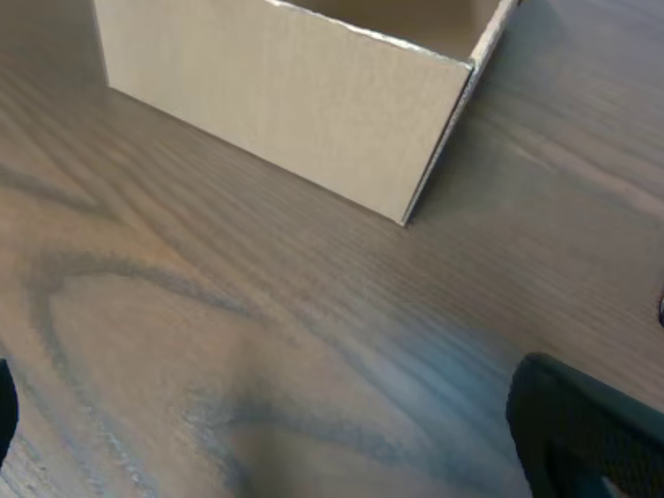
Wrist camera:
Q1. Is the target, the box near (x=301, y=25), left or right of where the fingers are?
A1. right

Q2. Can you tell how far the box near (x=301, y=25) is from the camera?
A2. 8in

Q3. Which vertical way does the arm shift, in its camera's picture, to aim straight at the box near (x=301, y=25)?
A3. up

